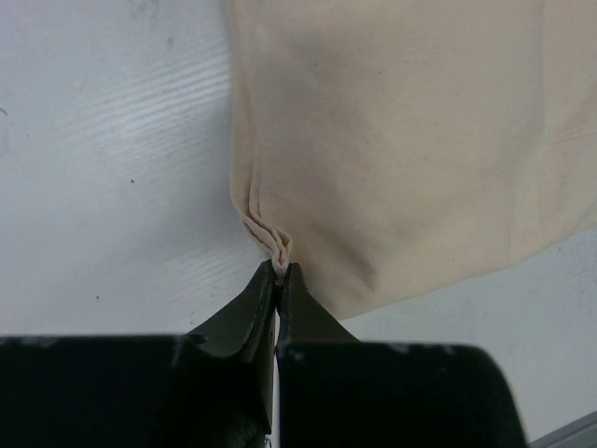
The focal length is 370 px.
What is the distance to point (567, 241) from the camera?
0.26 metres

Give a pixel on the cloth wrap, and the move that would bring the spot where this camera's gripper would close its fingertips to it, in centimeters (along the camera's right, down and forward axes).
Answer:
(401,140), offset (6.2, -6.5, 5.1)

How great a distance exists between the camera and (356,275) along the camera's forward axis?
0.22 m

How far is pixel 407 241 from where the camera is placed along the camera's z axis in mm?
216

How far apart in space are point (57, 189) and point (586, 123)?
312 millimetres

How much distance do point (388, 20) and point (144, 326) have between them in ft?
0.73

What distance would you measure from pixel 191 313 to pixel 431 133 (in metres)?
0.18

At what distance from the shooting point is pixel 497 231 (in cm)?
23.3

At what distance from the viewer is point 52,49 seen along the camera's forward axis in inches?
7.05

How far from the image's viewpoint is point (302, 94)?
18.8cm

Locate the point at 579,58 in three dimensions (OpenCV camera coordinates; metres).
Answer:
(0.162, -0.097, 0.207)

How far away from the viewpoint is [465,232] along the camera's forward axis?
0.23 metres

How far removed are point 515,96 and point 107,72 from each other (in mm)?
222

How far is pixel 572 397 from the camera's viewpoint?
12.16 inches

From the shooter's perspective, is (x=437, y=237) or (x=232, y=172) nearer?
(x=232, y=172)

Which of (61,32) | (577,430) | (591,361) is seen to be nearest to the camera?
(61,32)

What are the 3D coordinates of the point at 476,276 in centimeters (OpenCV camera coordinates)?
(12.2, 3.3, 24.9)
